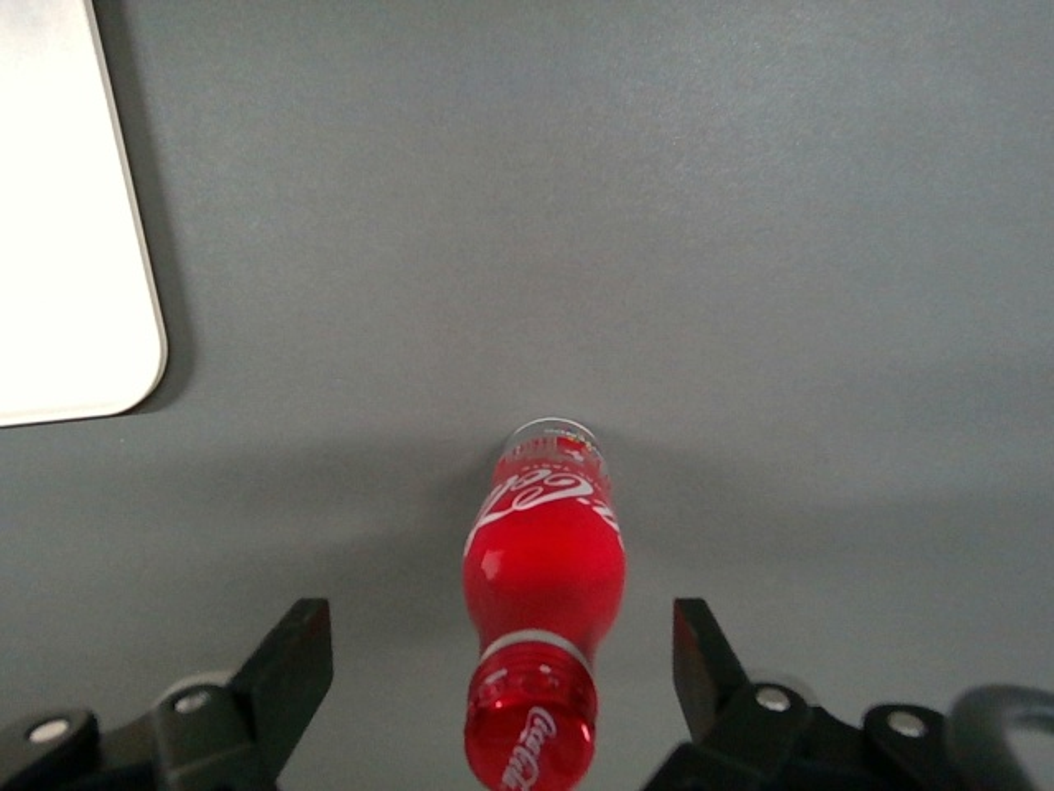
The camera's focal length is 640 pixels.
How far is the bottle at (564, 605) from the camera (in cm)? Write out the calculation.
Actual span: about 4.0 cm
Edge pixels: (466, 605), (620, 605)
Apparent span = 620 - 466 = 154 px
Distance = focal length * actual span / apparent span = 640 * 4.0 / 154 = 16.6 cm
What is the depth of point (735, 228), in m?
0.270
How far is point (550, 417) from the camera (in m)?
0.287
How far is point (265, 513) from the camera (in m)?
0.299
